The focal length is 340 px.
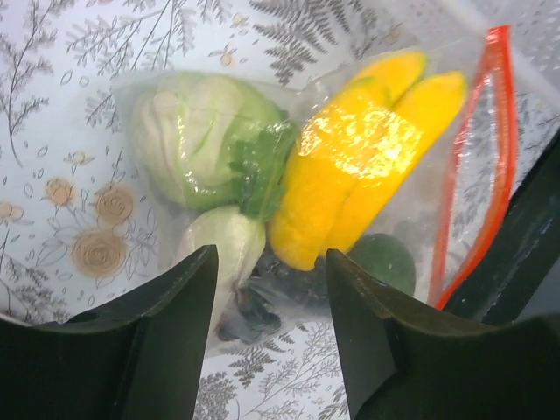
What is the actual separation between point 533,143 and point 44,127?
0.50 meters

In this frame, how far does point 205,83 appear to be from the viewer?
0.20 m

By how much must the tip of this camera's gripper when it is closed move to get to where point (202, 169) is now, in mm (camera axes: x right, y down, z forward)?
(-40, -44, 51)

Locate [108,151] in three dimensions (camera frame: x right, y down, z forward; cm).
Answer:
(-12.6, -4.7, 26.1)

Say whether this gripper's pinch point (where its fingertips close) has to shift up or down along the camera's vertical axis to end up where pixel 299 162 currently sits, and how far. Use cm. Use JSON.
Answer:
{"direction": "up", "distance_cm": 4.8}

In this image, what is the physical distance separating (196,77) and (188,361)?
162mm

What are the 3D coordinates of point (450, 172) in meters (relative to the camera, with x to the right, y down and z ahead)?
(0.193, -0.044, 0.372)

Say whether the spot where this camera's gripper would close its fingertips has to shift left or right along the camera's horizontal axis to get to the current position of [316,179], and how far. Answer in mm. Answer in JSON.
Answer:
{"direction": "right", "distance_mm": 27}

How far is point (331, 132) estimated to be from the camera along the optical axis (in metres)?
0.20

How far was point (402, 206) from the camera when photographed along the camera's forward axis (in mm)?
359

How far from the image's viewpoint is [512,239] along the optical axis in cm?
42.3

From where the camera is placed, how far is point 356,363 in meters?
0.10

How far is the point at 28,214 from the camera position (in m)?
0.25

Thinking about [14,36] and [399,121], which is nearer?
[399,121]

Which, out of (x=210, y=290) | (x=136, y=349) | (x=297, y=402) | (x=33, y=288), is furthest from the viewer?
(x=297, y=402)

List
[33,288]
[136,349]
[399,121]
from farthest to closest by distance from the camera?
[33,288] > [399,121] > [136,349]

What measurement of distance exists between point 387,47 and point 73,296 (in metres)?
0.35

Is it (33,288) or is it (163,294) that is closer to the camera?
(163,294)

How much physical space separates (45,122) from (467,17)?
39.7 cm

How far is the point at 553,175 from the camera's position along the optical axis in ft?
1.40

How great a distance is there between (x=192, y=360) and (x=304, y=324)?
0.25 m

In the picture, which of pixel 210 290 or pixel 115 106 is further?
pixel 115 106

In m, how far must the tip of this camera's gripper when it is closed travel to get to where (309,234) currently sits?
0.07

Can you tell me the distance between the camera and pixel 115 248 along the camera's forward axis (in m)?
0.28

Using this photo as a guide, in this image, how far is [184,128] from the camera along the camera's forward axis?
0.636ft

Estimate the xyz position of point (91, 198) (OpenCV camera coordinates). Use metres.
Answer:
(-0.140, -0.012, 0.263)

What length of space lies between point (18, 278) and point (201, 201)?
0.17m
